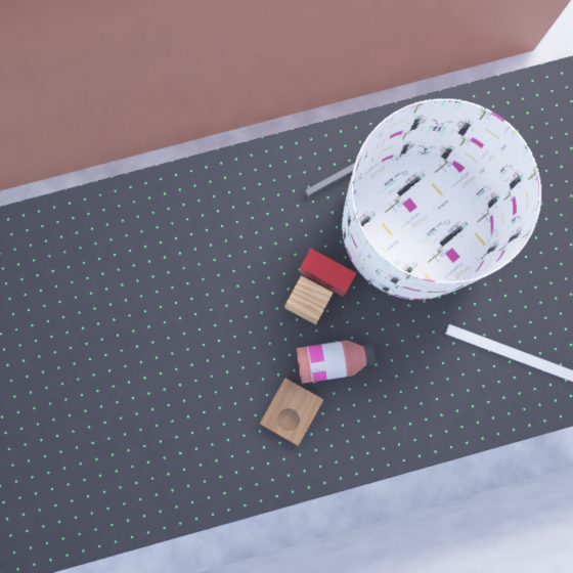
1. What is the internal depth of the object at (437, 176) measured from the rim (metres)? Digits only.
0.20
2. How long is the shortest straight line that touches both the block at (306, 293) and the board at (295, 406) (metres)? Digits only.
0.09
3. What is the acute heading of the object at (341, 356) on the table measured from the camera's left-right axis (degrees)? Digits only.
9
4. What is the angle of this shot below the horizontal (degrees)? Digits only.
82
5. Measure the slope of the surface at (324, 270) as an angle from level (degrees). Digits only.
0
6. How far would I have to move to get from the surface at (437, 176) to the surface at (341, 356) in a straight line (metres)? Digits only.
0.32
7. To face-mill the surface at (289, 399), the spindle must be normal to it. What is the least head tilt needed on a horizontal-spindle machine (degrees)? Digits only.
90
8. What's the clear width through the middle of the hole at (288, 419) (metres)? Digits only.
0.03
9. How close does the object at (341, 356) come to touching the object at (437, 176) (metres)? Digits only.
0.08
